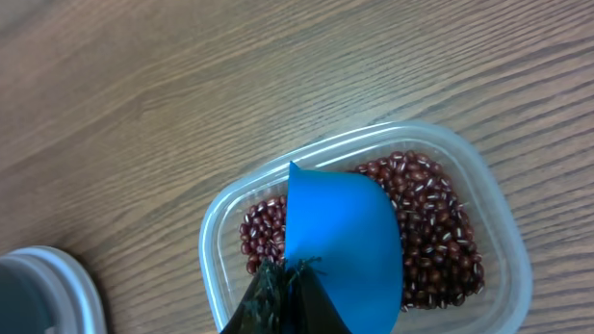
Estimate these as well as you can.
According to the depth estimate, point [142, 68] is 29.7 centimetres from the camera.
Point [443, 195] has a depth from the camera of 17.7 centimetres.
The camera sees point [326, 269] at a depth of 11.1 centimetres.
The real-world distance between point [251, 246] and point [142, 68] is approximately 21.2 centimetres.
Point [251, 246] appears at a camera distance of 20.1 centimetres.
